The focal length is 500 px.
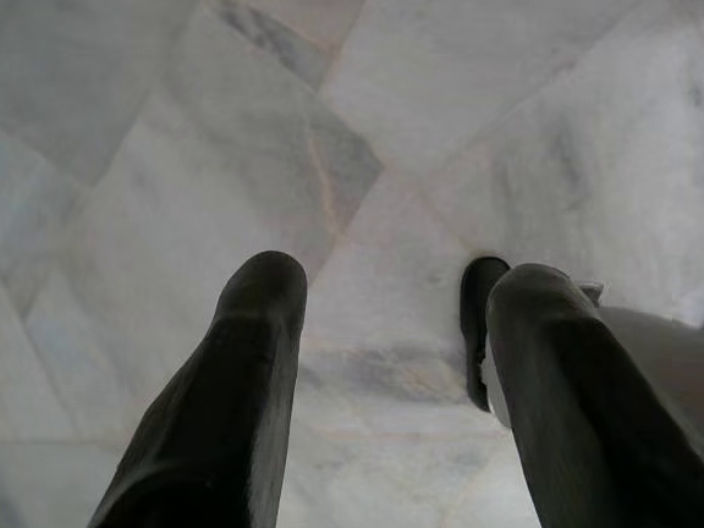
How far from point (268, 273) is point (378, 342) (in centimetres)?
56.7

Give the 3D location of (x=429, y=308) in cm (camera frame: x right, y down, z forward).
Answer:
(10.0, 5.7, 63.8)

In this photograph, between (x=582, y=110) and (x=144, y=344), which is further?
(x=144, y=344)

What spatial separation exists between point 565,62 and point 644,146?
0.14m

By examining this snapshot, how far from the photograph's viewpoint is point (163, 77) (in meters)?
0.67

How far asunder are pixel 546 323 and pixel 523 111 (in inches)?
23.68

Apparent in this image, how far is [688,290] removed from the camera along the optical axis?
0.60 metres

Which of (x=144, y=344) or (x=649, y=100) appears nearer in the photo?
(x=649, y=100)

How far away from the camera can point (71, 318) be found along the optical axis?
708 mm

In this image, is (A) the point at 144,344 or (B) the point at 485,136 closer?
(B) the point at 485,136

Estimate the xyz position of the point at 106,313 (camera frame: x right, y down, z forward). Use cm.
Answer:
(-34.2, 6.9, 70.0)

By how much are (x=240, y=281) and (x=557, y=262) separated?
0.60 meters

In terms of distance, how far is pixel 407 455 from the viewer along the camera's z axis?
653mm

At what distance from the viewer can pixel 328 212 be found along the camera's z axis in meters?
0.65

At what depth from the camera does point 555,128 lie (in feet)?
2.00

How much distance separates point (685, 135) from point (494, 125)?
0.23 m

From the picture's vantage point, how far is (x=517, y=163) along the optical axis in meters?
0.62

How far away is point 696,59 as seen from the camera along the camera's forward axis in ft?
1.93

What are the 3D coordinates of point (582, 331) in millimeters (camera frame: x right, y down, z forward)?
(37, 11, 78)

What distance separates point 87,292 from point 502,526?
2.130 feet

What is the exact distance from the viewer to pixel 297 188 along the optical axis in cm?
65.1
